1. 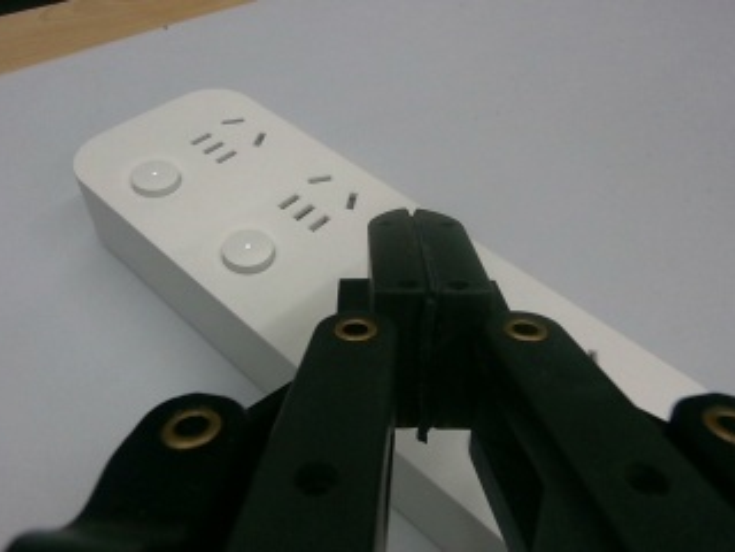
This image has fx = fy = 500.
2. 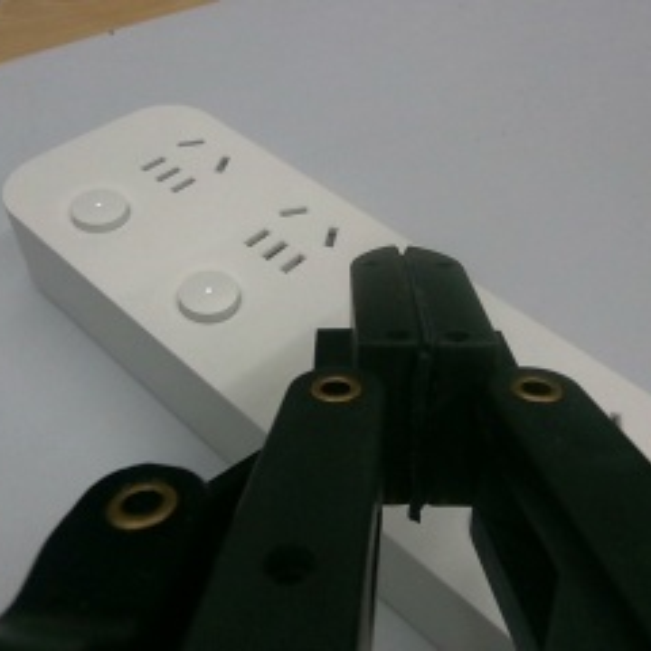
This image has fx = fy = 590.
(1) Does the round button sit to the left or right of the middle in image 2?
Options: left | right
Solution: left
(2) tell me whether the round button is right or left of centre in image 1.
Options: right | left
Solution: left
